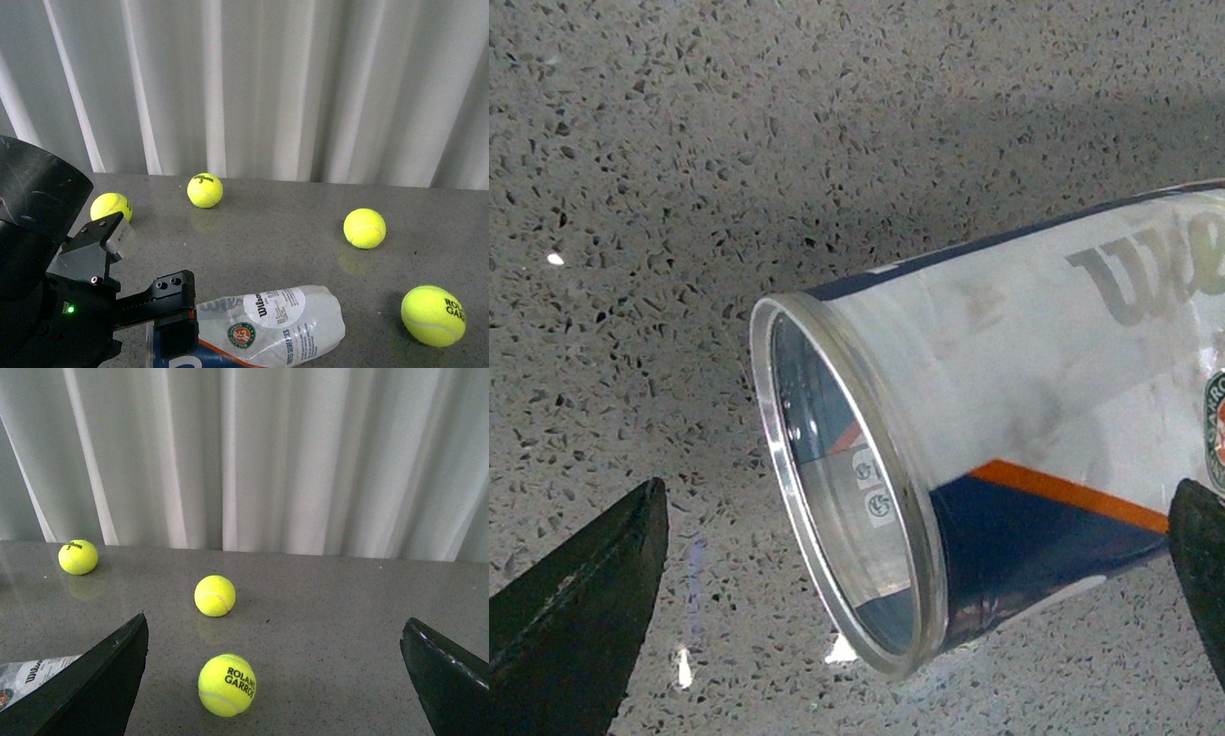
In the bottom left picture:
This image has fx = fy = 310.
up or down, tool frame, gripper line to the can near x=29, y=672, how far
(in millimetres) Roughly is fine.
Down: 207 mm
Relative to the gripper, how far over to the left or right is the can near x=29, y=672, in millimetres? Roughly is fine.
Left: 244 mm
